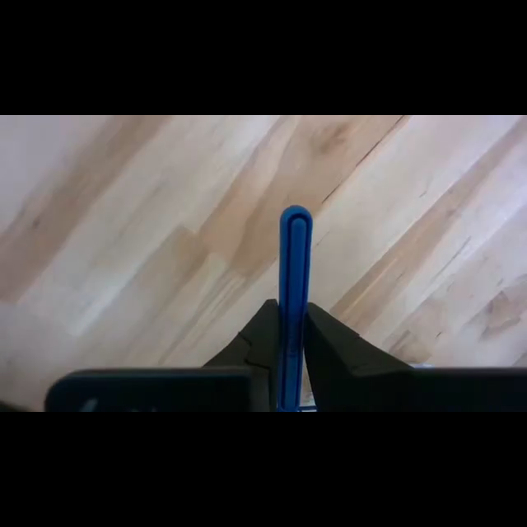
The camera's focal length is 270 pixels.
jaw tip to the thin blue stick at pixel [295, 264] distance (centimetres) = 2.8
